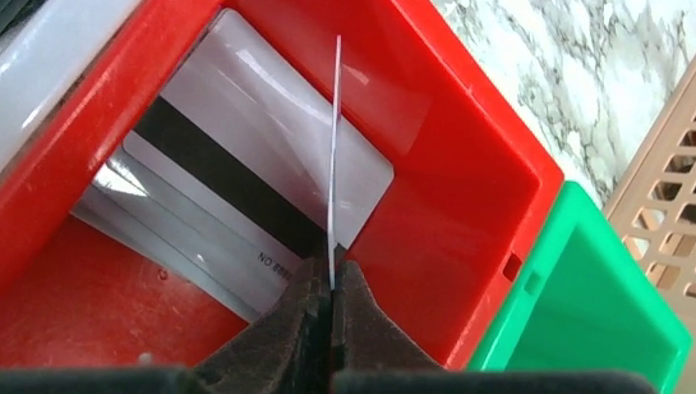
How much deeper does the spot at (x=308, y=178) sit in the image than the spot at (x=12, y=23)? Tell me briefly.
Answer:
About 0.048 meters further away.
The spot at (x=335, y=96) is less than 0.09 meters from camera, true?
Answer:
no
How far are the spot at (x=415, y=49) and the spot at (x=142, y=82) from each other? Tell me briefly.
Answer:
Estimated: 0.067 meters.
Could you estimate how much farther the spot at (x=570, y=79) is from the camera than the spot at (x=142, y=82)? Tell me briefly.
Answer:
The spot at (x=570, y=79) is 0.192 meters farther back.
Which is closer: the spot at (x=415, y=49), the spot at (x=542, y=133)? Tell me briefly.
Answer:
The spot at (x=415, y=49) is in front.
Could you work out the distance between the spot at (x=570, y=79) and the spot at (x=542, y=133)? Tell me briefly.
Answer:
0.034 meters
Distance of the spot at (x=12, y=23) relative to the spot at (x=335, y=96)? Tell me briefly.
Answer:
0.090 meters
